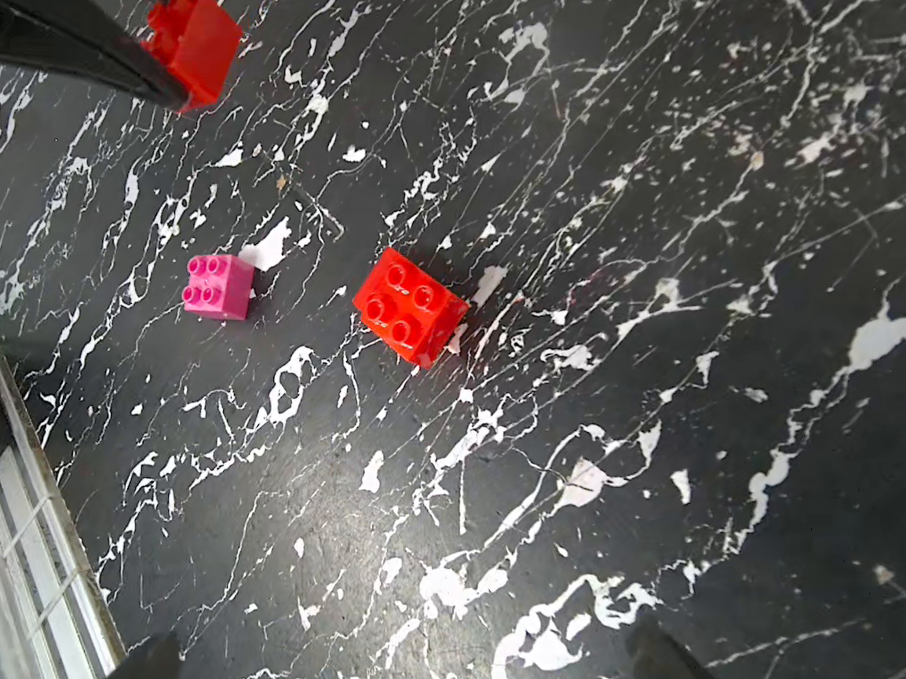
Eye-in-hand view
Operator: To reach the pink brick @ (218, 292), does the red lego @ (411, 312) need to go left or right, judging by the image?
Robot: Left.
Operator: Advancing 0.1 metres: do the gripper fingertips pass the pink brick @ (218, 292)?
Robot: No.
